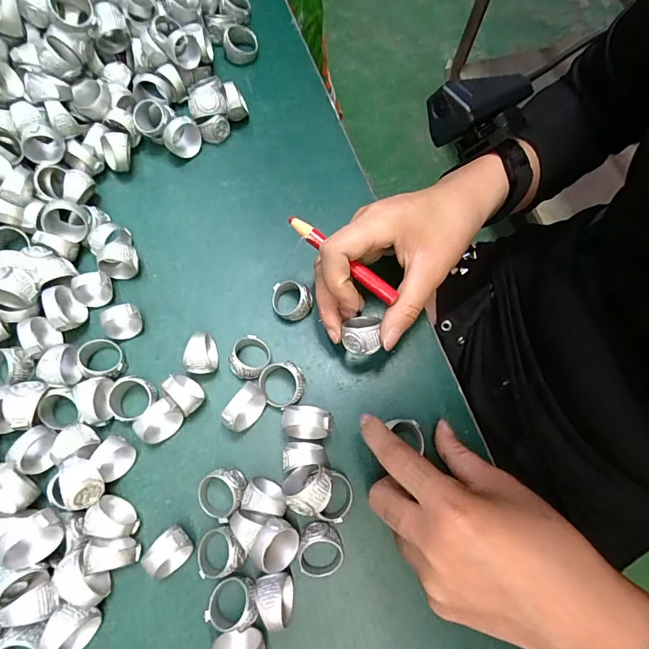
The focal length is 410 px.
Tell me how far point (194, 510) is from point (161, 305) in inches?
5.10

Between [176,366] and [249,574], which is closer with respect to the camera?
[249,574]

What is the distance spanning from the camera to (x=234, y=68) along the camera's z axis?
0.338 metres

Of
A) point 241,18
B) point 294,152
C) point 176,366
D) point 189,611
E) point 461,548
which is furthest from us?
point 241,18

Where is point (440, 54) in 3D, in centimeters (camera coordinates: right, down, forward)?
(38.3, -88.9, 136.2)

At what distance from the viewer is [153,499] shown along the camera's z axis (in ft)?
0.780

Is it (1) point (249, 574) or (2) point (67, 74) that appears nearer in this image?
(1) point (249, 574)

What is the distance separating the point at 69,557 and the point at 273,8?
1.437 feet

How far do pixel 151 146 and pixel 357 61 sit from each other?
1265mm

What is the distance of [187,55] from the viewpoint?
309mm

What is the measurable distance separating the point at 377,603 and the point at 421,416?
0.104 meters

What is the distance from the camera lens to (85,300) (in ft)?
0.886

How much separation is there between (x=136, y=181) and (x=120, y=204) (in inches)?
0.86

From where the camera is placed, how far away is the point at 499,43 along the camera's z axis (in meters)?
1.394

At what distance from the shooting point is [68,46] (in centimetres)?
28.3

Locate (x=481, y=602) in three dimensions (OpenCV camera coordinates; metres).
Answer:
(0.065, 0.116, 0.172)

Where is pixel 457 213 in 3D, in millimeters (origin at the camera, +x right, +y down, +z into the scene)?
(76, -64, 238)

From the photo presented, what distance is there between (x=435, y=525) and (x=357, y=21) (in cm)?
165.9

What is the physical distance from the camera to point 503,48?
4.624ft

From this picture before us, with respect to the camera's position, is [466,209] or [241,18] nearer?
[466,209]

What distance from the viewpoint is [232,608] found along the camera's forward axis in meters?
0.221

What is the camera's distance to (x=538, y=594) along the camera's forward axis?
0.537ft

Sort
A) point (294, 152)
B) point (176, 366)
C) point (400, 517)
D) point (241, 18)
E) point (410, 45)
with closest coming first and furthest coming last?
point (400, 517)
point (176, 366)
point (294, 152)
point (241, 18)
point (410, 45)
